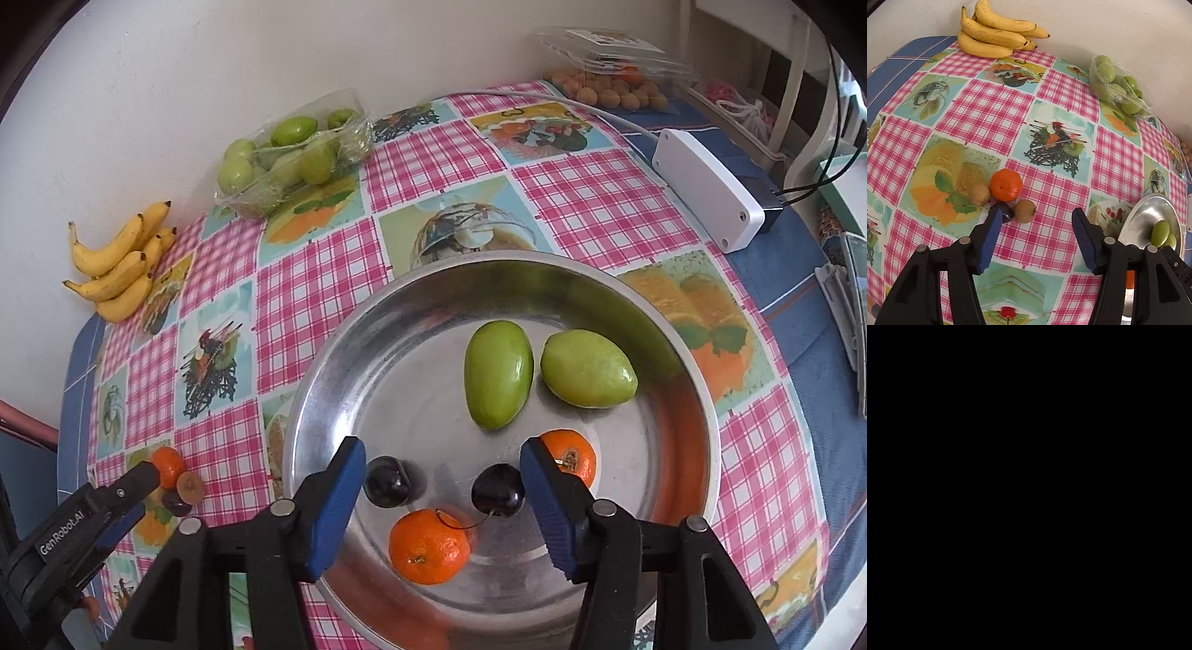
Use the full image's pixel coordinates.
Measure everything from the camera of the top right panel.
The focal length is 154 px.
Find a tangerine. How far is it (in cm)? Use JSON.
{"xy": [1006, 184], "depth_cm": 15.9}
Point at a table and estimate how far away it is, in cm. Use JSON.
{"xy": [991, 110], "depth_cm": 21.9}
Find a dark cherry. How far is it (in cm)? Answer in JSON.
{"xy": [1006, 213], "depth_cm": 15.9}
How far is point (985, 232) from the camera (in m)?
0.079
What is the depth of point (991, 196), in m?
0.176
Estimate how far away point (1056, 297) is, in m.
0.150
